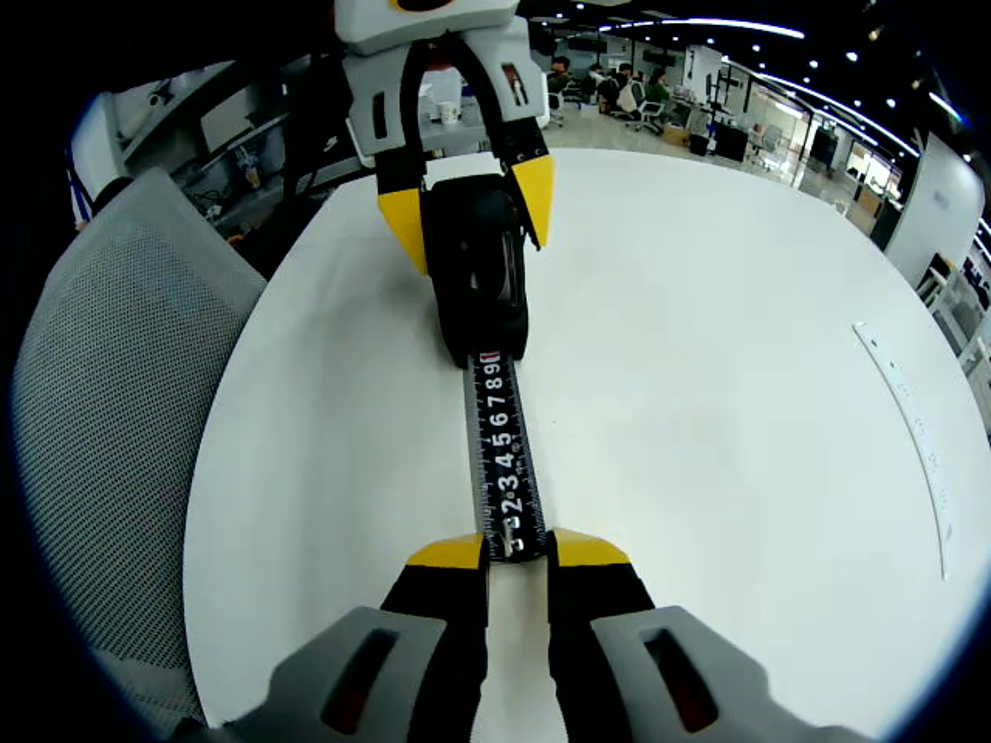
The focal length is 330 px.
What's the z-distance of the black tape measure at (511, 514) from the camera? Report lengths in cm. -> It's 11.7 cm away.
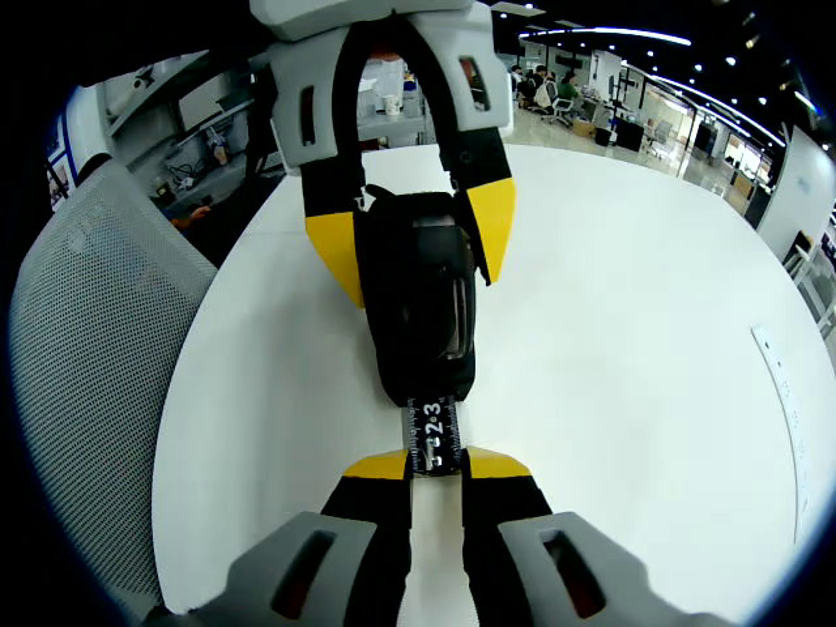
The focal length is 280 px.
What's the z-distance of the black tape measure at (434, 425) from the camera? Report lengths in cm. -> It's 11.9 cm away.
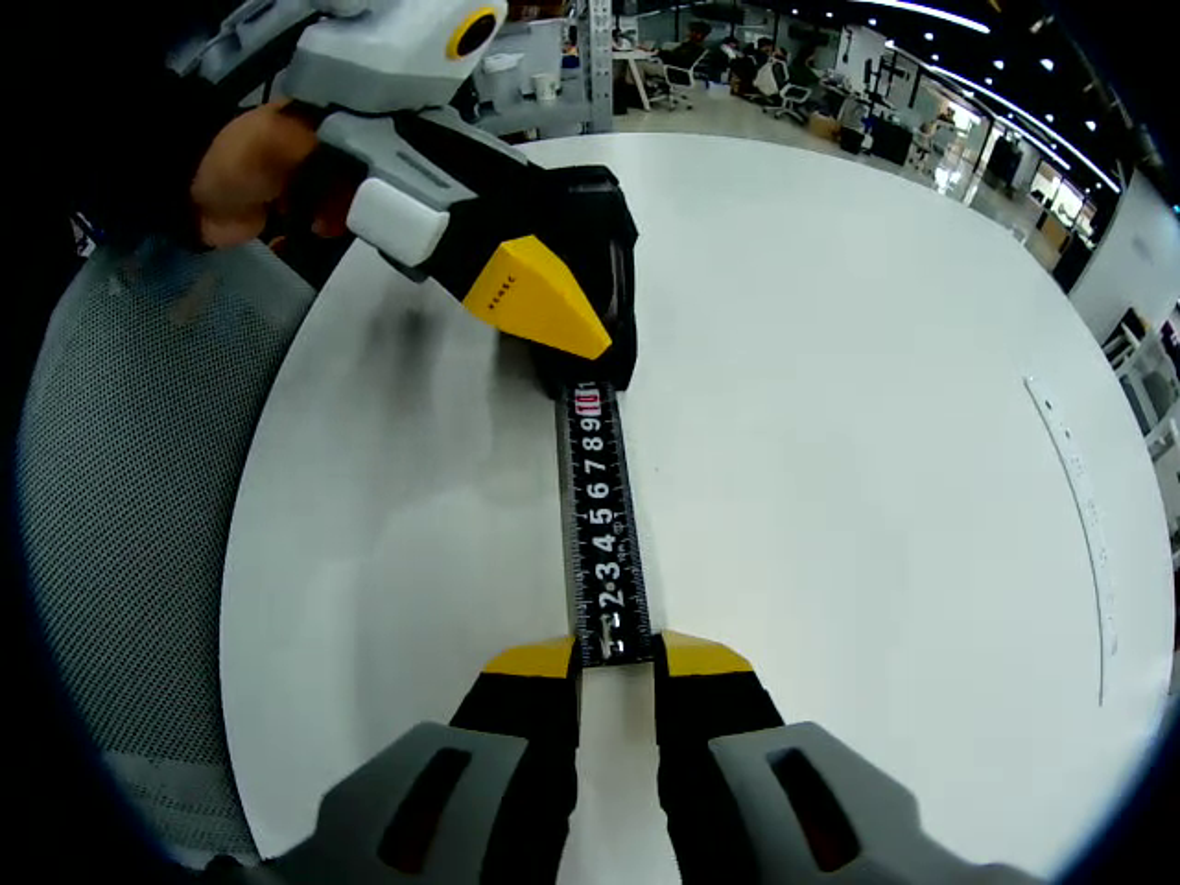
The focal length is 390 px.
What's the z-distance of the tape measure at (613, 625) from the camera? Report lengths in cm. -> It's 11.3 cm away.
